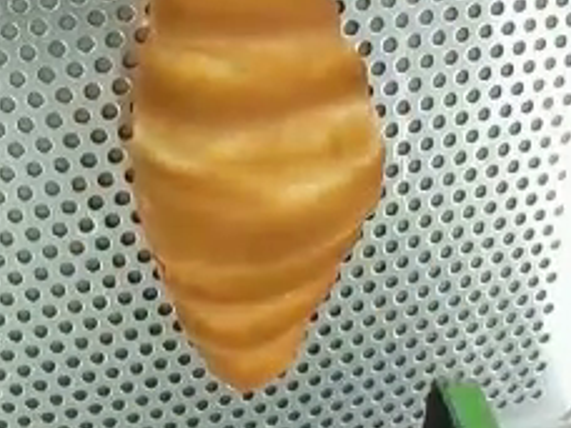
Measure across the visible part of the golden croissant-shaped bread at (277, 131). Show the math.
Actual size ≈ 6.6 cm
Edge pixels: (128, 162), (376, 112)
Size in the image = √((376 - 128)² + (162 - 112)²) = 253 px
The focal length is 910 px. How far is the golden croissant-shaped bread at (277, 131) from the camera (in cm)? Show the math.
Distance = focal length · actual size / size in the image = 910 · 6.6 / 253 = 23.7 cm
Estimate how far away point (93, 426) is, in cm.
29.9
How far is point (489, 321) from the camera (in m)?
0.311
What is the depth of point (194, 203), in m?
0.228
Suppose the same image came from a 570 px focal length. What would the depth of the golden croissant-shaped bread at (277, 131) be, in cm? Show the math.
Distance = focal length · actual size / size in the image = 570 · 6.6 / 253 = 14.9 cm
